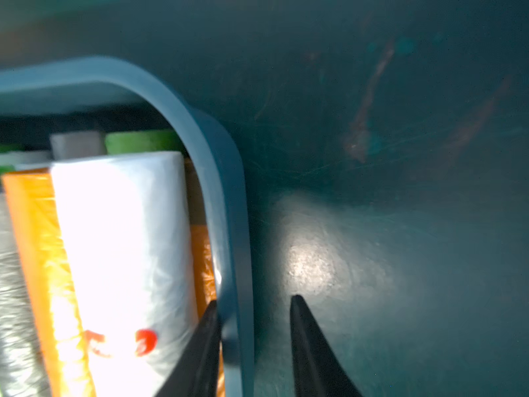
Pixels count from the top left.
My fingers vs the white roll seen at (120, 196): how far apart, left to right? Use centimetres.
left: 4.8
